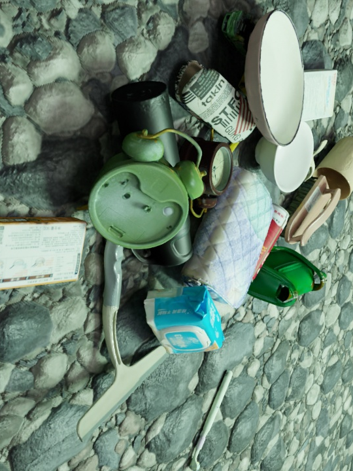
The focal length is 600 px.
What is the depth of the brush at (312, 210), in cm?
112.8
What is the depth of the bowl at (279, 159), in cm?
99.7
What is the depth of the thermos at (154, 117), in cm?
77.4
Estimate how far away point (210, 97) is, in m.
0.812
